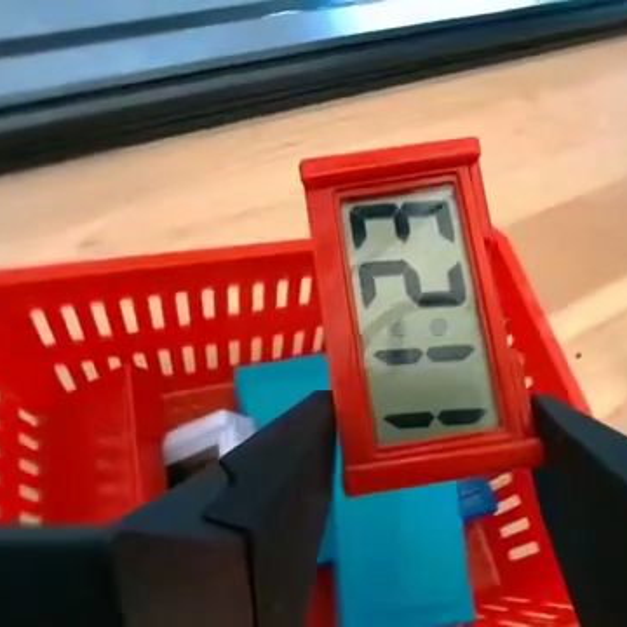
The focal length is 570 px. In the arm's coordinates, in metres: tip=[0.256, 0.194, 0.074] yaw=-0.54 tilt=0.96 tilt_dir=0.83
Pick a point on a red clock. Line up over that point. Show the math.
Red clock: at (420, 314)
Spot straight below the gripper: (430, 417)
Offset right in the image ≈ -0.008 m
Offset up in the image ≈ 0.011 m
Image right, in the arm's axes = (cos(yaw), sin(yaw)) = (cos(-0.54), sin(-0.54)) = (0.858, -0.514)
Image up, in the arm's axes = (-sin(yaw), cos(yaw)) = (0.514, 0.858)
Move = offset right × image right + offset up × image up = -0.008 × (0.858, -0.514) + 0.011 × (0.514, 0.858) = (-0.001, 0.014) m
Target = tip + move = (0.256, 0.194) + (-0.001, 0.014) = (0.255, 0.208) m
Length of the move = √((-0.001)² + 0.014²) = 0.014 m
Lined up before the move (within 0.02 m)? 0.014 < 0.02, so yes
